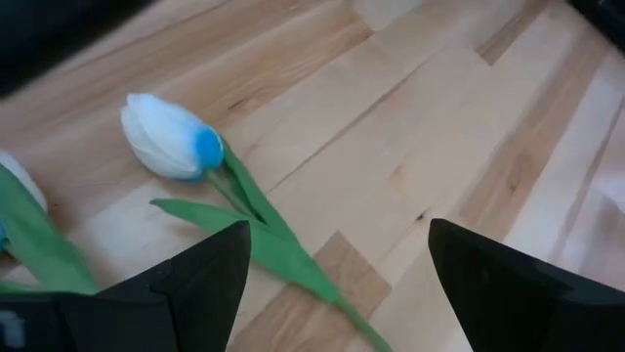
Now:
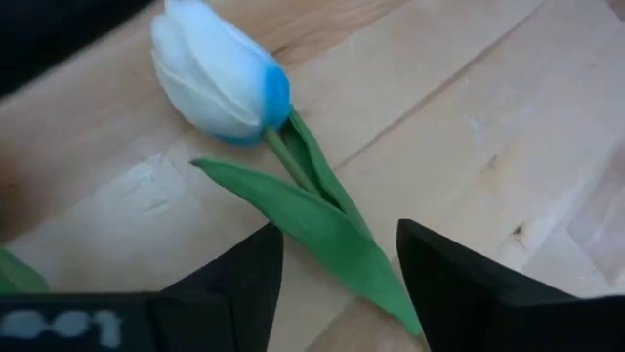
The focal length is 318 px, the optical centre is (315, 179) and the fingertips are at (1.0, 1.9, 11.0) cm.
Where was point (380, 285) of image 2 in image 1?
[303, 271]
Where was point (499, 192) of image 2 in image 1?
[403, 191]
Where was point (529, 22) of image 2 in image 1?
[420, 72]
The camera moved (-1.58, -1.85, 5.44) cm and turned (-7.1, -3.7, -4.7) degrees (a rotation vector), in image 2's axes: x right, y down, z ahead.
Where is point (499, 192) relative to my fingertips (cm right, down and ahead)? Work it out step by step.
Same point in image 1: (403, 191)
Lens distortion: small
With the camera's turn undone = (403, 191) rotated by (7.1, 3.7, 4.7) degrees = (426, 160)
Shift in x = 426 - 499 = -73 px
Pixels from centre = 426 - 315 = 111 px
Depth = (focal length * move right - pixels from centre * move ahead) / shift = (318 * (-1.58) - 111 * 5.44) / (-73) = (-502.44 - 603.84) / (-73) = -1106.28 / (-73) = 15.2 cm
Right of the camera = (x - centre x) * depth / focal length = (499 - 315) * 15.2 / 318 = 8.8 cm
Down from the camera = (y - centre y) * depth / focal length = (192 - 179) * 15.2 / 318 = 0.6 cm
Offset = (right, down, depth) - fingertips = (8.8, 0.6, 15.2) - (1.0, 1.9, 11.0) = (7.8, -1.3, 4.2) cm
If I closed now, would that point be between the fingertips? no
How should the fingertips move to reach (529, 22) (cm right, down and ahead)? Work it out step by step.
Same point in image 1: (420, 72)
Lens distortion: small
With the camera's turn undone = (420, 72) rotated by (7.1, 3.7, 4.7) degrees = (460, 33)
Shift in x = 460 - 529 = -69 px
Pixels from centre = 460 - 315 = 145 px
Depth = (focal length * move right - pixels from centre * move ahead) / shift = (318 * (-1.58) - 145 * 5.44) / (-69) = (-502.44 - 788.8) / (-69) = -1291.24 / (-69) = 18.7 cm
Right of the camera ≈ 12.8 cm
Down from the camera ≈ -9.4 cm
Offset = (right, down, depth) - fingertips = (12.8, -9.4, 18.7) - (1.0, 1.9, 11.0) = (11.8, -11.3, 7.7) cm
If I closed now, would that point be between the fingertips? no
